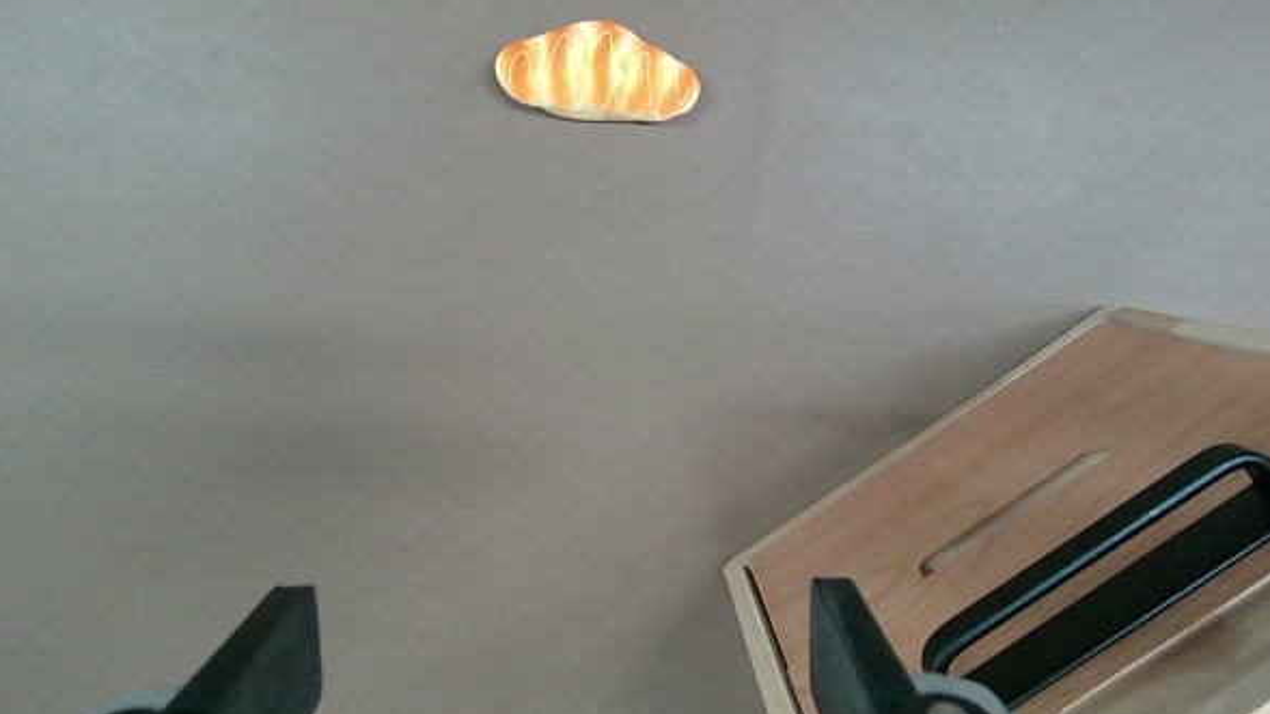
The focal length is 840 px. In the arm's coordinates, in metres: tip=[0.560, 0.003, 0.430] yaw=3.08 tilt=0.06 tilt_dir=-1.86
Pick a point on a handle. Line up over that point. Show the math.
Handle: pixel (1105, 536)
Going straight down, the gripper lands at: (591, 301)
Gap right in the picture ~ 0.206 m
Gap up in the picture ~ -0.064 m
Picture right, in the arm's axes = (cos(yaw), sin(yaw)) = (cos(3.08), sin(3.08)) = (-0.998, 0.062)
Picture up, in the arm's axes = (-sin(yaw), cos(yaw)) = (-0.062, -0.998)
Move = gap right * picture right + gap up * picture up = 0.206 * (-0.998, 0.062) + (-0.064) * (-0.062, -0.998) = (-0.202, 0.077) m
Goal = tip + move = (0.560, 0.003) + (-0.202, 0.077) = (0.358, 0.080) m
Length of the move = sqrt((-0.202)**2 + 0.077**2) = 0.216 m
Lined up to begin with (within 0.02 m)? 0.216 >= 0.02, so no
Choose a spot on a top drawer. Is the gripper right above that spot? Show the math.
Top drawer: pixel (960, 525)
Going straight down, the gripper lands at: (591, 301)
Gap right in the picture ~ 0.197 m
Gap up in the picture ~ -0.104 m
Picture right, in the arm's axes = (cos(yaw), sin(yaw)) = (cos(3.08), sin(3.08)) = (-0.998, 0.062)
Picture up, in the arm's axes = (-sin(yaw), cos(yaw)) = (-0.062, -0.998)
Move = gap right * picture right + gap up * picture up = 0.197 * (-0.998, 0.062) + (-0.104) * (-0.062, -0.998) = (-0.190, 0.116) m
Goal = tip + move = (0.560, 0.003) + (-0.190, 0.116) = (0.370, 0.119) m
Length of the move = sqrt((-0.190)**2 + 0.116**2) = 0.223 m
Lined up (within 0.02 m)? 0.223 >= 0.02, so no
